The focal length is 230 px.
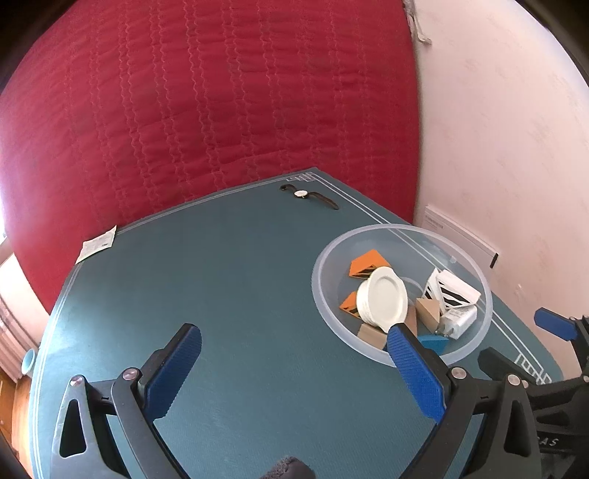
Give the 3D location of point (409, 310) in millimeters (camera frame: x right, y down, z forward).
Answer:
(123, 57, 220)

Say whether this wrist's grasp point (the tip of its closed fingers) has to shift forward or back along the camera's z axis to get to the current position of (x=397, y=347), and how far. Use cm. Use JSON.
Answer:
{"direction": "back", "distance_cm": 3.4}

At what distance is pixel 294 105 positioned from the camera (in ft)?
1.774

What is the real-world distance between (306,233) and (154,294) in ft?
0.900

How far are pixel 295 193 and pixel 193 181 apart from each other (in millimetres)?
296

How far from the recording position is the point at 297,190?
521mm

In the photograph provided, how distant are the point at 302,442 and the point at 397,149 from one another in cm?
89.7

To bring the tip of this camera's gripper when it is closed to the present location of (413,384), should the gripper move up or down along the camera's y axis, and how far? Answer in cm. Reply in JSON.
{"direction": "down", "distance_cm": 1.9}

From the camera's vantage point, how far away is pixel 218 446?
14.1 centimetres

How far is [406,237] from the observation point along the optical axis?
31.6 cm

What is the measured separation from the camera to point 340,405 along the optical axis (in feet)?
0.551

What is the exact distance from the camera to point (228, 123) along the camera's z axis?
20.13 inches

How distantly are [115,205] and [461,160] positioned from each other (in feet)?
3.823

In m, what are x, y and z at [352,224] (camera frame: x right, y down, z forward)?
(0.101, -0.059, 0.396)

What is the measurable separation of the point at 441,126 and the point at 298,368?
0.939 meters

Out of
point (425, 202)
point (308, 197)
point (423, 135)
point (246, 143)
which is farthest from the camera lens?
point (425, 202)

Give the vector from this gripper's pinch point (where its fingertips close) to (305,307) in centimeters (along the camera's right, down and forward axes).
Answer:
(1.2, 2.4, 13.4)

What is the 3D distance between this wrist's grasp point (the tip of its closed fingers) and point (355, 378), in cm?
11.2

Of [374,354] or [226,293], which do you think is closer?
[374,354]

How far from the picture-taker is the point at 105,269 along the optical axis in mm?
369

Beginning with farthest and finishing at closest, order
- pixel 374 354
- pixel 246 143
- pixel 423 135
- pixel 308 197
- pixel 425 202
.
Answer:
pixel 425 202 > pixel 423 135 > pixel 246 143 > pixel 308 197 > pixel 374 354

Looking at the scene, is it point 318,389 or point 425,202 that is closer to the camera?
point 318,389

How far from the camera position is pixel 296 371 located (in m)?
0.201

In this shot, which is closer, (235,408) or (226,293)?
(235,408)

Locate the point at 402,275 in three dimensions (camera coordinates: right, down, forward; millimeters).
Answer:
(145, 23, 284)

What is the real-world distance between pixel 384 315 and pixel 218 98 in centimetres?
61.2

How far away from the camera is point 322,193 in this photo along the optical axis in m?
0.509
